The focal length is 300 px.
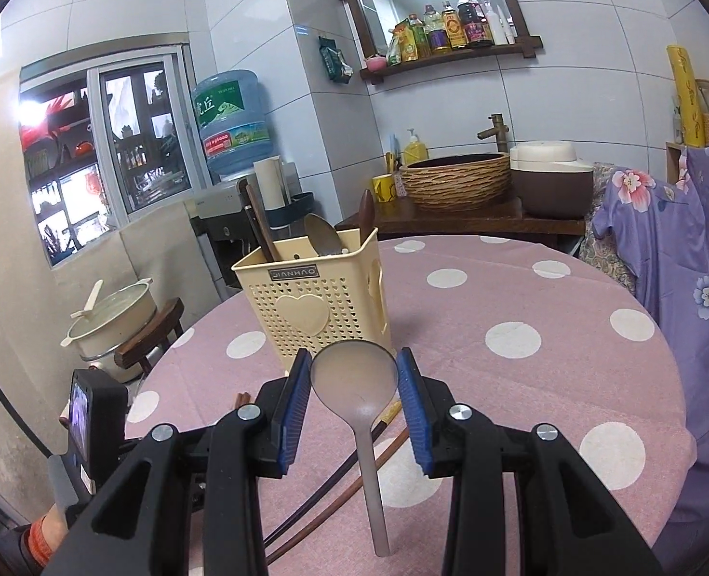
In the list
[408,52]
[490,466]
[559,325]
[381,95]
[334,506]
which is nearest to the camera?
[490,466]

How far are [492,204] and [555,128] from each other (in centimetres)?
48.2

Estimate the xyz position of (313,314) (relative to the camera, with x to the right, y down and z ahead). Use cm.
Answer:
(-3.9, 2.6, 28.0)

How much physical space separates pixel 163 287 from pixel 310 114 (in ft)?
2.733

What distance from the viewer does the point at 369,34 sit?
93.9 centimetres

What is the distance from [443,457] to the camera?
6.5cm

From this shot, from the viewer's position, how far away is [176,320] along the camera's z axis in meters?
0.626

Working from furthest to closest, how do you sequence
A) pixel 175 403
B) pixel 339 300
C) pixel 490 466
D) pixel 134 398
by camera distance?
1. pixel 134 398
2. pixel 175 403
3. pixel 339 300
4. pixel 490 466

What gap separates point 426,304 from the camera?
42.6 centimetres

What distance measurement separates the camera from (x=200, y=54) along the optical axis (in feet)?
2.906

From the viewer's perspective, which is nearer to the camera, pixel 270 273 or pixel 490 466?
pixel 490 466

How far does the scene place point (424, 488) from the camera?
0.618 feet

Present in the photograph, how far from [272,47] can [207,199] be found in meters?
0.637

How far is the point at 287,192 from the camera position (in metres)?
0.903

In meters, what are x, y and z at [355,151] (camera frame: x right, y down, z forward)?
(0.006, -0.537, 1.079)

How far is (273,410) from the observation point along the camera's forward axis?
80 millimetres

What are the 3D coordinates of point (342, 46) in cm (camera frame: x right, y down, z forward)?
(-5.1, -101.5, 94.1)

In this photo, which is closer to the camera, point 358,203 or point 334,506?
point 334,506

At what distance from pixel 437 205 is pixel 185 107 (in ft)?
3.614

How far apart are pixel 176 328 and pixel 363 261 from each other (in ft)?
2.037

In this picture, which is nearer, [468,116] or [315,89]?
[315,89]

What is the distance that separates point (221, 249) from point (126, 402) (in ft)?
3.418

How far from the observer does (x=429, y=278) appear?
0.494 m
